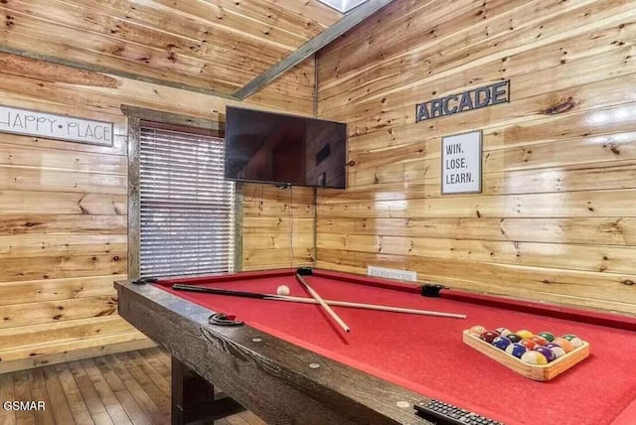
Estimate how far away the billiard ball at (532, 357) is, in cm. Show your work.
Endpoints: (520, 358), (548, 362)
Actual size ≈ 6.6 cm
Size in pixels = √((548 - 520)² + (362 - 358)²) = 28 px
Focal length ≈ 400 px
Distance = focal length · actual size / size in pixels = 400 · 6.6 / 28 = 94.3 cm
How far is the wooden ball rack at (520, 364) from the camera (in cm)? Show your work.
Endpoints: (462, 341), (589, 354)
Actual size ≈ 31.2 cm
Size in pixels = √((589 - 462)² + (354 - 341)²) = 128 px
Distance = focal length · actual size / size in pixels = 400 · 31.2 / 128 = 97.5 cm
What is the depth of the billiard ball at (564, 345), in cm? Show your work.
Endpoints: (556, 338), (572, 350)
Actual size ≈ 5.4 cm
Size in pixels = √((572 - 556)² + (350 - 338)²) = 20 px
Distance = focal length · actual size / size in pixels = 400 · 5.4 / 20 = 108.0 cm
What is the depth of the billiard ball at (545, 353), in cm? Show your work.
Endpoints: (539, 346), (553, 360)
Actual size ≈ 4.8 cm
Size in pixels = √((553 - 539)² + (360 - 346)²) = 20 px
Distance = focal length · actual size / size in pixels = 400 · 4.8 / 20 = 96.0 cm
